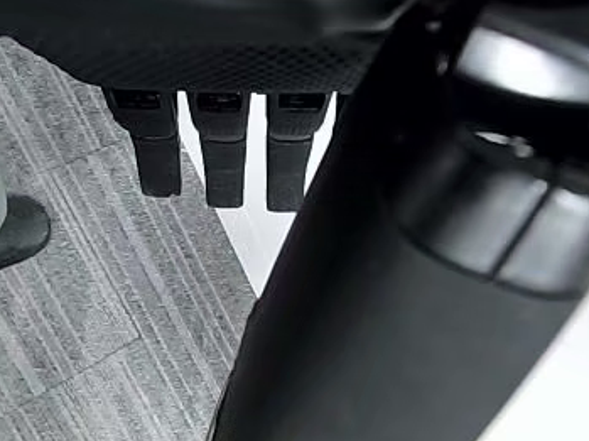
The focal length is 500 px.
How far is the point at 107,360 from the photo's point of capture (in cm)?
56.2

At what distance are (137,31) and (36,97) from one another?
0.562 m

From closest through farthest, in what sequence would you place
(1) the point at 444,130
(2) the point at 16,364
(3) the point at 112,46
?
(1) the point at 444,130, (3) the point at 112,46, (2) the point at 16,364

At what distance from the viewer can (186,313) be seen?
1.977 ft

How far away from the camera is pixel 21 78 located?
1.757 ft

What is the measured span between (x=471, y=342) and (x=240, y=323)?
60.2 cm

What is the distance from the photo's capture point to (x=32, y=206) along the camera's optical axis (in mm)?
530

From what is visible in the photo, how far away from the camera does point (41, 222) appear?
53.0cm

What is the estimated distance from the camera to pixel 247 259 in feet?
1.993

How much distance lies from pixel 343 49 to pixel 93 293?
553 mm

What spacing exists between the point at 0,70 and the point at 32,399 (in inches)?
14.02

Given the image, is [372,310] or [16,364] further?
[16,364]

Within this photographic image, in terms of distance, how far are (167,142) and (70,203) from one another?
459mm

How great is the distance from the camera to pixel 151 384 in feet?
1.907

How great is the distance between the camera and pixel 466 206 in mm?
41

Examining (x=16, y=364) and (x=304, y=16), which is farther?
(x=16, y=364)

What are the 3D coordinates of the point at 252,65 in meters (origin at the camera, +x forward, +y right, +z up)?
(0.077, -0.006, 0.023)

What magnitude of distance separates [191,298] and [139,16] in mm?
575

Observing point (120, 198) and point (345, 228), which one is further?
point (120, 198)

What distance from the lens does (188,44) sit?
6.5 cm

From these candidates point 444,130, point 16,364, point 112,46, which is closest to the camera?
point 444,130

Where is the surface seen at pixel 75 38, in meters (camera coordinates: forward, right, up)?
(0.061, -0.027, 0.022)

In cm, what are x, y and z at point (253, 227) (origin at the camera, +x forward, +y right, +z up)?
(54.2, -4.3, -0.8)
